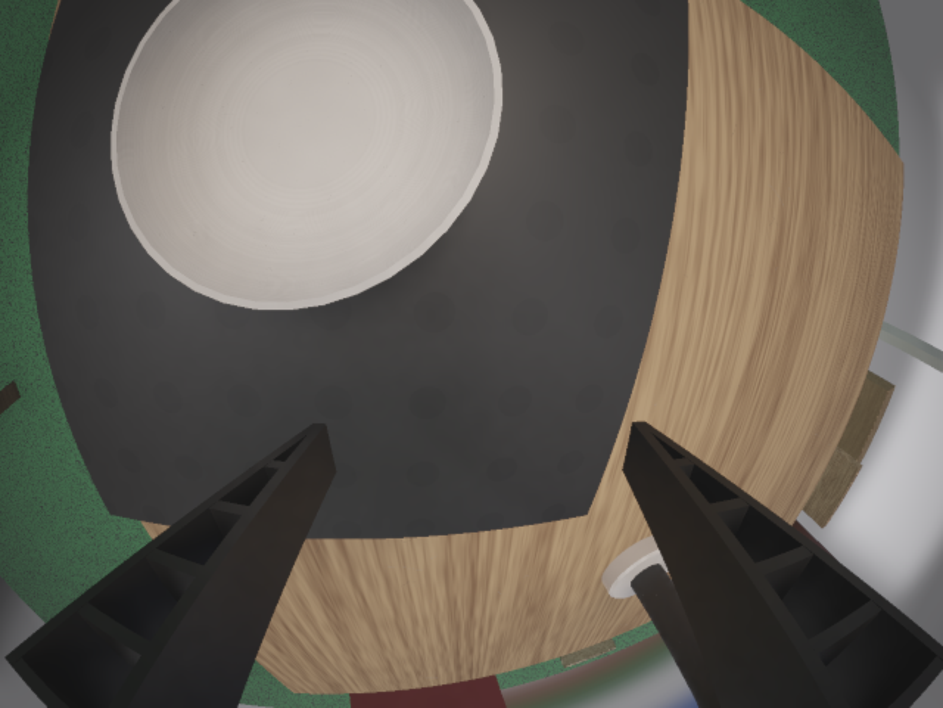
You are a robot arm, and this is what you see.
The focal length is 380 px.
### Would you say the spot at pixel (295, 661) is less than 20 centimetres from the gripper's fingertips? (yes/no)
No.

### Does the extended centerline of the gripper come within 5 centimetres of the spot at pixel (504, 179)? (yes/no)
No.

### what sideways move puts the gripper in line with the bowl at (302, 140)? Roughly is fine.
8 centimetres to the left.

### How far must you still advance to be level with the spot at pixel (504, 179)? Roughly is fine.
9 centimetres.

### In the hand cam, gripper up or down to aim squarely at the bowl at (302, 140)?
Up.

### State the distance between the gripper fingertips and the spot at pixel (354, 668). Roughly is fine.
45 centimetres.

### In gripper-forward terms, how far away is the bowl at (302, 140) from the tips? Roughly is fine.
6 centimetres.

